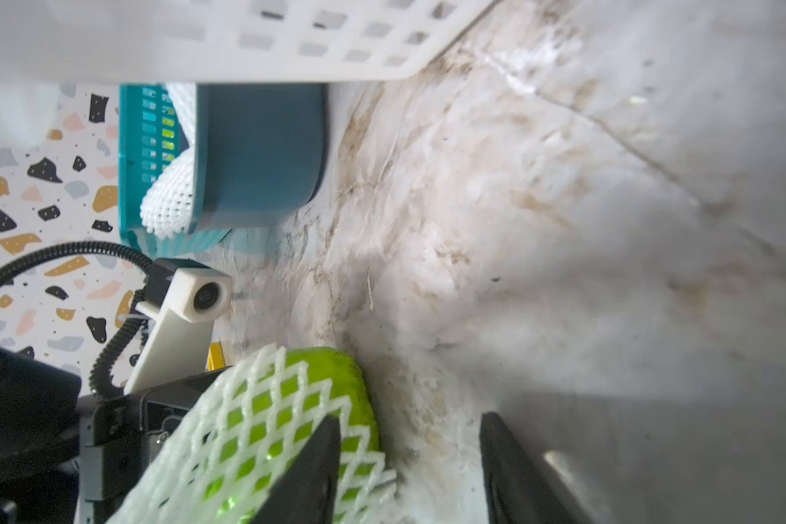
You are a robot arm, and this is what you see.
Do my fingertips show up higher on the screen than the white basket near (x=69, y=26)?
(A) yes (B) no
B

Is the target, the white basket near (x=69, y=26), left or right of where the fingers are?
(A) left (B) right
A

